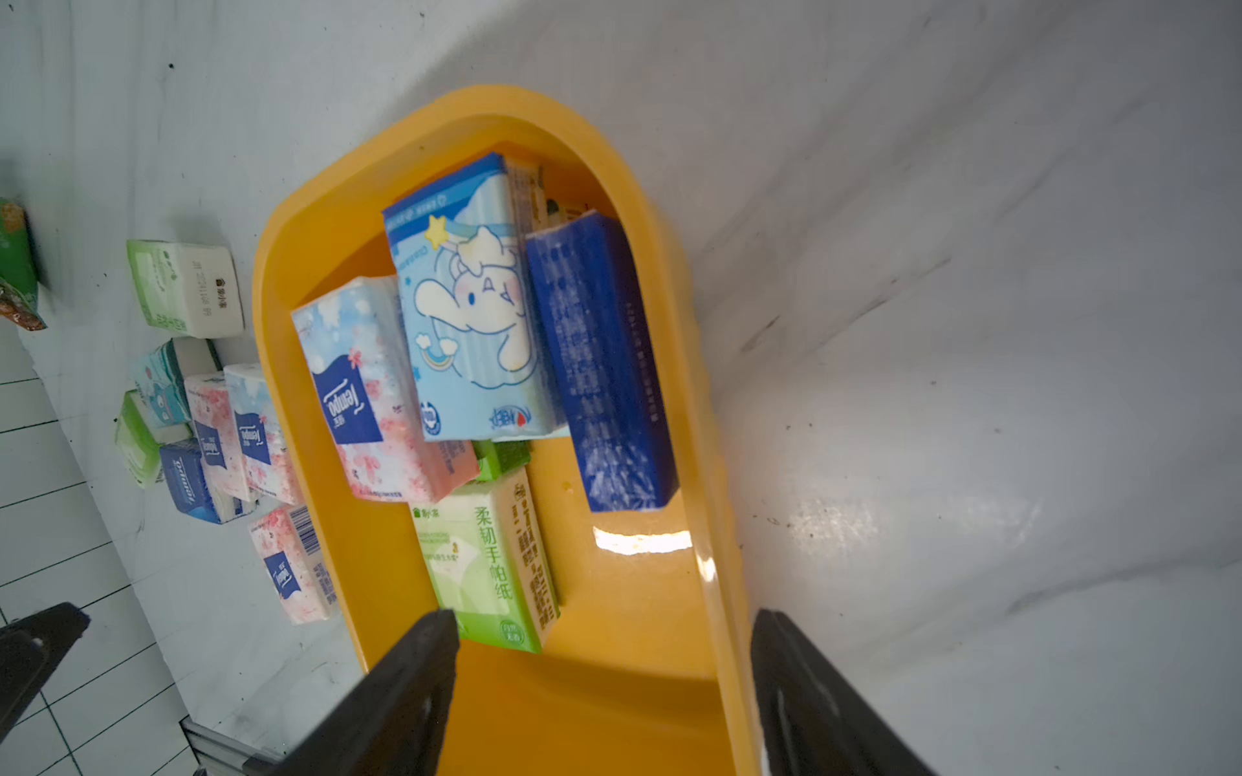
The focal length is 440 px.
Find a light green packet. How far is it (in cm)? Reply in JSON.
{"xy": [480, 540], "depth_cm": 17.4}
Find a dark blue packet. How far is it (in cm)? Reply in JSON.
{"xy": [584, 276], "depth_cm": 10.9}
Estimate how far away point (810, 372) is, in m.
0.14
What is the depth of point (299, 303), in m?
0.16
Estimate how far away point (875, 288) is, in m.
0.13
